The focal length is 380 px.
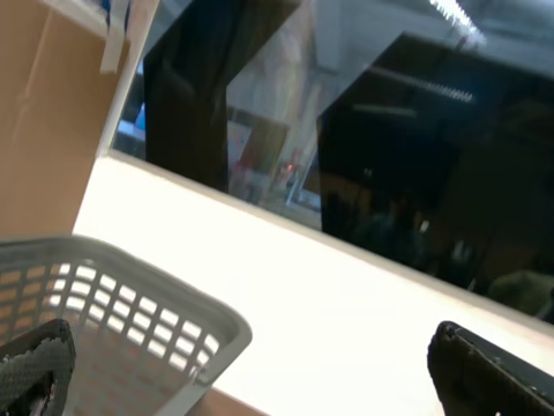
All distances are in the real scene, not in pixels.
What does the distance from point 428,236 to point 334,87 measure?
13.84 inches

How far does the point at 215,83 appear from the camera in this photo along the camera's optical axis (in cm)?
80.2

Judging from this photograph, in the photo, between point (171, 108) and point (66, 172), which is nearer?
point (66, 172)

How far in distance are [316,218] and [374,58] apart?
34.0 centimetres

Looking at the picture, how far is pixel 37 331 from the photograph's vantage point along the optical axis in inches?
3.12

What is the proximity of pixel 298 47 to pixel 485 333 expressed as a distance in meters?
0.656

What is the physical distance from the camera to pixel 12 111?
55.4cm

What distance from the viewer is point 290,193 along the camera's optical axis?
79.0 centimetres

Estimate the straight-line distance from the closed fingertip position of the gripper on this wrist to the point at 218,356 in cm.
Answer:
28.6

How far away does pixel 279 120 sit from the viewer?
2.583ft

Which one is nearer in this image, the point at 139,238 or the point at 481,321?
the point at 481,321

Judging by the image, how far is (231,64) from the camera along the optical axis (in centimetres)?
79.6

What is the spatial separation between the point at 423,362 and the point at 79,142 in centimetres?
79.1

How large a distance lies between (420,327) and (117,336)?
0.537 m

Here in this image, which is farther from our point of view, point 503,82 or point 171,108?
point 171,108

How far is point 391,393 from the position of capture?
720mm

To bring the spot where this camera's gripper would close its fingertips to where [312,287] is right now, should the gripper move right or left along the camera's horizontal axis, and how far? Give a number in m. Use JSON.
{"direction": "right", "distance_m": 0.076}

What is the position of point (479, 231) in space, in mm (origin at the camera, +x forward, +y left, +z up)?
(746, -387, -46)

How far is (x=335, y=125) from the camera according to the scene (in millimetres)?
774

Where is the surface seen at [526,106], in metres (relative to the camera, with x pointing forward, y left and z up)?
(0.728, -0.464, 0.189)

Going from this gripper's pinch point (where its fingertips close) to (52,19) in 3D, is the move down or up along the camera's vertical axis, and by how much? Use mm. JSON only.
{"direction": "up", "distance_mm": 332}

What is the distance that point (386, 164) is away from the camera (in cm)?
76.3

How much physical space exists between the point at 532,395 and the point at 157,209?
792mm

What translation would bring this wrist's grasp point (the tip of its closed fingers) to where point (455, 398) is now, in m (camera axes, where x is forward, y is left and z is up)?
(-0.007, -0.049, -0.010)

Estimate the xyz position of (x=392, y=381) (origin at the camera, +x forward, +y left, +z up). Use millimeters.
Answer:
(720, -217, -328)
